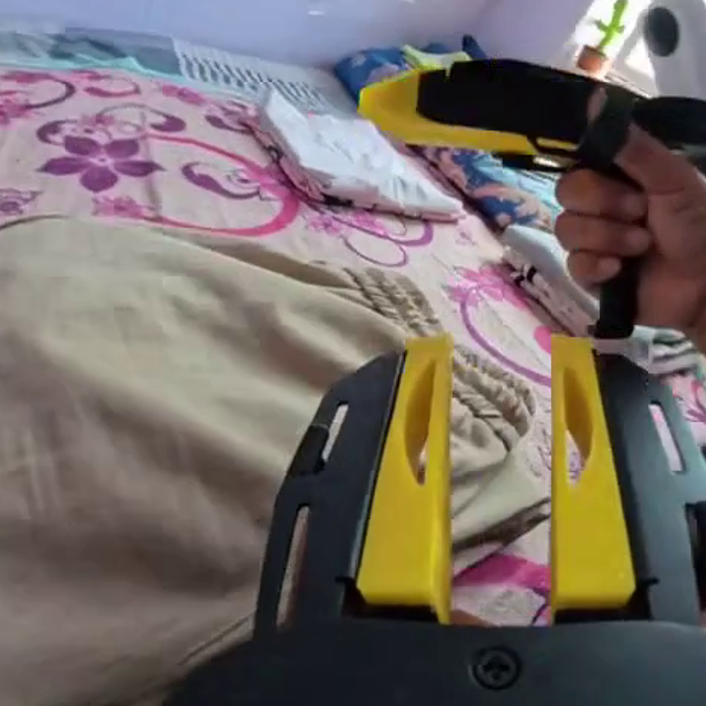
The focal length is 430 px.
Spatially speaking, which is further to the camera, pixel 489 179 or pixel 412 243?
pixel 489 179

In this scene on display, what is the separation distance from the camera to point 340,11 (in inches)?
60.28

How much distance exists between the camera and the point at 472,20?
173.7cm

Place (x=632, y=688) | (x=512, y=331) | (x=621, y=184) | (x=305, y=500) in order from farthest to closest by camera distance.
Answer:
(x=512, y=331)
(x=621, y=184)
(x=305, y=500)
(x=632, y=688)

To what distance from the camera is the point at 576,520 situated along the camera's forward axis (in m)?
0.06

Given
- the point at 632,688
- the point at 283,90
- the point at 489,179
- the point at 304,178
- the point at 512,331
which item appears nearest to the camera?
the point at 632,688

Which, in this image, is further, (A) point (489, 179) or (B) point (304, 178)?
(A) point (489, 179)

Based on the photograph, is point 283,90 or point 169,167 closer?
point 169,167

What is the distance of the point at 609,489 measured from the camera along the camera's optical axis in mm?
66

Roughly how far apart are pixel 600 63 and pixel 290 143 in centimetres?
155.3

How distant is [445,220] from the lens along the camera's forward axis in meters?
0.87

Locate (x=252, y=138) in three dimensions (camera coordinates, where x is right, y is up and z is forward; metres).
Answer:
(-0.228, 0.421, 0.822)

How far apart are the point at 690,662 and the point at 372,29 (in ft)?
7.20

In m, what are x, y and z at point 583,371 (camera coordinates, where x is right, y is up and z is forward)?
(0.055, -0.005, 0.093)

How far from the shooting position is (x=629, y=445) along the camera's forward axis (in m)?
0.07

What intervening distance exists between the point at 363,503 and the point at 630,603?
0.05 metres

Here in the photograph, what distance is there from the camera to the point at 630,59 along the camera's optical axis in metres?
1.28

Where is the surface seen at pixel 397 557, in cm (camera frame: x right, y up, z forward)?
(0.6, -3.5, 7.0)

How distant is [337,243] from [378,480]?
1.875 feet

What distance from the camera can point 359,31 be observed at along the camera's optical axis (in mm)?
1627

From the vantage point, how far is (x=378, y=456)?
8.8 centimetres

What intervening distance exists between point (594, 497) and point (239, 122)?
1009mm

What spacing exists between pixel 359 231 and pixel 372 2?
1.59 metres
